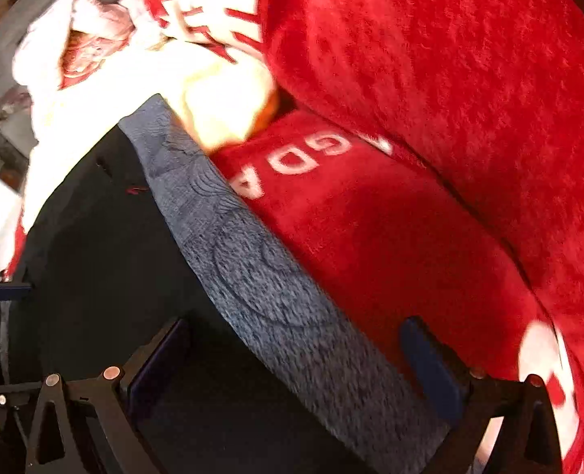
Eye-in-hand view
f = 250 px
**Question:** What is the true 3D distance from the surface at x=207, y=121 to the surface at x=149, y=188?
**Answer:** about 0.075 m

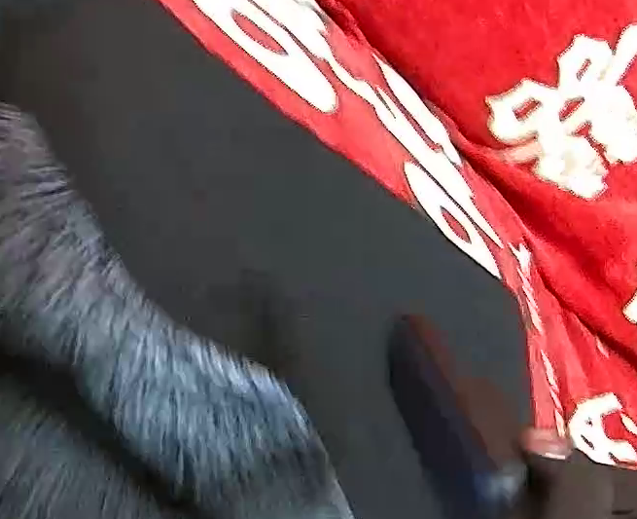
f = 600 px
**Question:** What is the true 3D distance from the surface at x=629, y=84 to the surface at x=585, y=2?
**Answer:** about 0.107 m

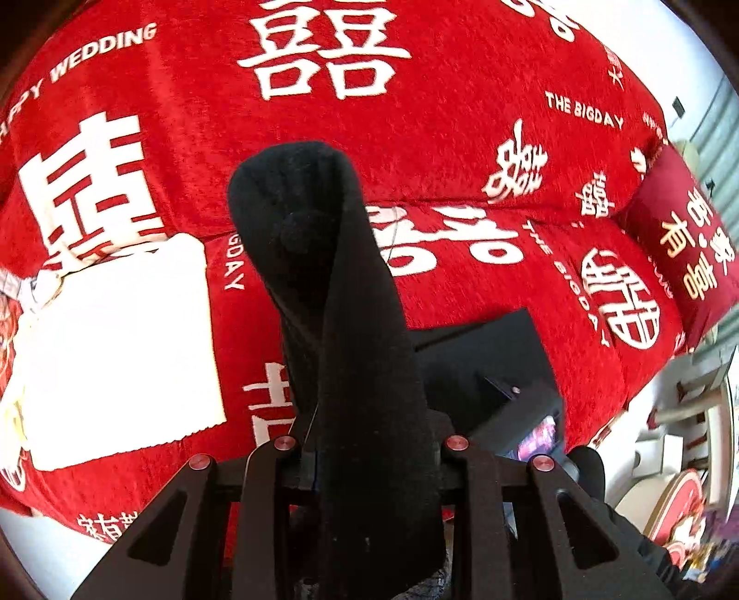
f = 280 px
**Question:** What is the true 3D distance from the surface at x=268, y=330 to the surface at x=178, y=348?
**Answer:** about 0.139 m

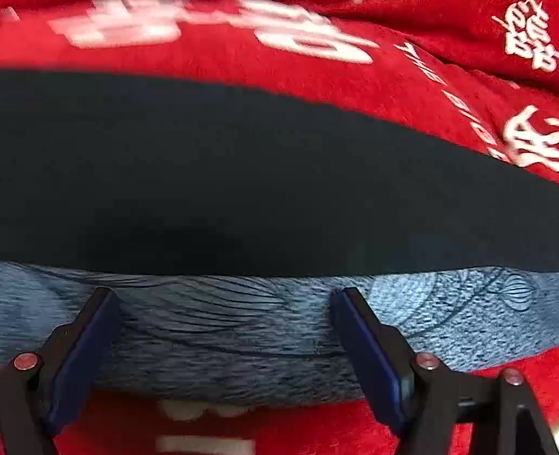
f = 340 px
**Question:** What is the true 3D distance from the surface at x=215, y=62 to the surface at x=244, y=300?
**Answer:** about 0.238 m

